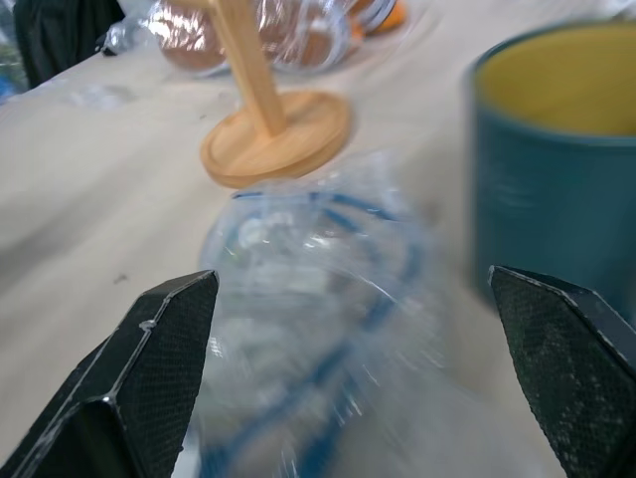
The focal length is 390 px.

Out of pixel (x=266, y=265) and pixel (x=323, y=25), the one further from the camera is pixel (x=323, y=25).
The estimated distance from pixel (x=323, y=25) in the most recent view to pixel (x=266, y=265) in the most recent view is 26 centimeters.
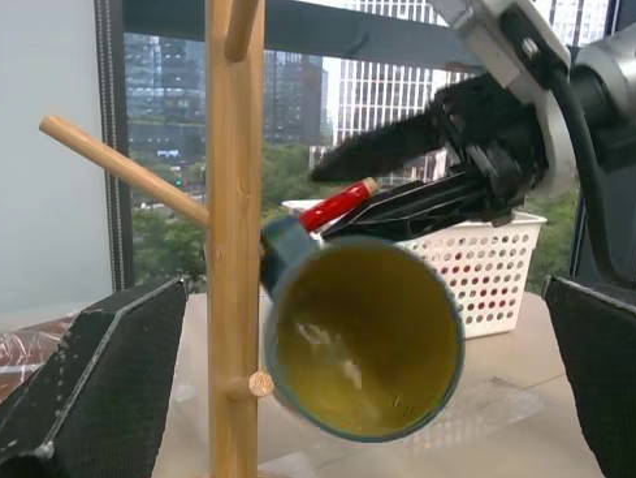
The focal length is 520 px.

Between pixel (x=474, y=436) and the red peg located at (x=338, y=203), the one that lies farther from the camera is pixel (x=474, y=436).
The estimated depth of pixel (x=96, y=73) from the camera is 69 centimeters.
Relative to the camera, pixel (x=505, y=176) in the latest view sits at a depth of 23 centimeters.
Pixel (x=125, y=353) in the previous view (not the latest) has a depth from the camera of 6 centimeters.
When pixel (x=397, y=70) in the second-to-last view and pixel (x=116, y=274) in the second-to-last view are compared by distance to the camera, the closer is pixel (x=116, y=274) in the second-to-last view.
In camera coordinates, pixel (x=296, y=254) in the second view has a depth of 21 centimeters.
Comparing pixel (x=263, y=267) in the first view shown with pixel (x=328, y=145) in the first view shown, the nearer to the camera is pixel (x=263, y=267) in the first view shown.
